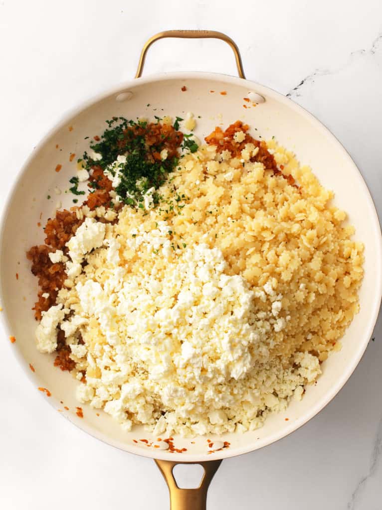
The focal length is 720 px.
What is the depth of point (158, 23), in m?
0.65
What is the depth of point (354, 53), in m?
0.64
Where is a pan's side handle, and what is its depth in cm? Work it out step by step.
Pixel: (191, 36)
Edge pixels: (144, 44), (236, 44)
Apparent span = 236 − 144 = 92 px
True span ≈ 7.3 cm
Distance = focal length × true span / apparent span = 720 × 7.3 / 92 = 57.1 cm
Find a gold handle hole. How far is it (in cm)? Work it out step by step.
Pixel: (188, 475)
Edge pixels: (172, 474), (204, 475)
Apparent span = √((204 − 172)² + (475 − 474)²) = 32 px
True span ≈ 2.8 cm
Distance = focal length × true span / apparent span = 720 × 2.8 / 32 = 63.0 cm
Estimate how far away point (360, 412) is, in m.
0.64
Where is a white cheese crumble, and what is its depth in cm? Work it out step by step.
Pixel: (171, 334)
Edge pixels: (57, 258), (284, 407)
Apparent span = √((284 − 57)² + (407 − 258)²) = 272 px
True span ≈ 21.2 cm
Distance = focal length × true span / apparent span = 720 × 21.2 / 272 = 56.1 cm
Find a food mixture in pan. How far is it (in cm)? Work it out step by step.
Pixel: (193, 278)
Edge pixels: (40, 293), (362, 262)
Apparent span = √((362 − 40)² + (293 − 262)²) = 323 px
True span ≈ 25.7 cm
Distance = focal length × true span / apparent span = 720 × 25.7 / 323 = 57.3 cm
